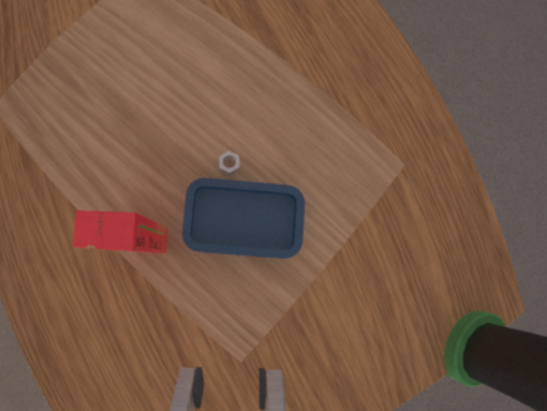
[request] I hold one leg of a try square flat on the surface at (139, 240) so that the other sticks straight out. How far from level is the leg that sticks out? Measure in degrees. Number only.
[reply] 0
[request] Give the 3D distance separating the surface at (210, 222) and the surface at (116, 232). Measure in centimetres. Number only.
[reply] 12.1
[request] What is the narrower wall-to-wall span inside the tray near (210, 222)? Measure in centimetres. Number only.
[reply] 5.2
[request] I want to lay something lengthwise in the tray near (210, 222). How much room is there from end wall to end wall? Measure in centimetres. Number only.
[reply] 9.5
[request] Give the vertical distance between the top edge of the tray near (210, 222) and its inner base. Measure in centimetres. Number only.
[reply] 1.0
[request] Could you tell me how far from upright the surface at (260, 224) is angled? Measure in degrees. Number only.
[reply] 90
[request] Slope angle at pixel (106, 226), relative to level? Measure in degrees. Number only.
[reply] 0
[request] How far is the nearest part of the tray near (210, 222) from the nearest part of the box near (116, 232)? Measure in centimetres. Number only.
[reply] 1.7
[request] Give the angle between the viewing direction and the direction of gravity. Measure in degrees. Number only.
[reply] 11
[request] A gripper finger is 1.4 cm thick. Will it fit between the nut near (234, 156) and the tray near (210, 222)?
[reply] No.
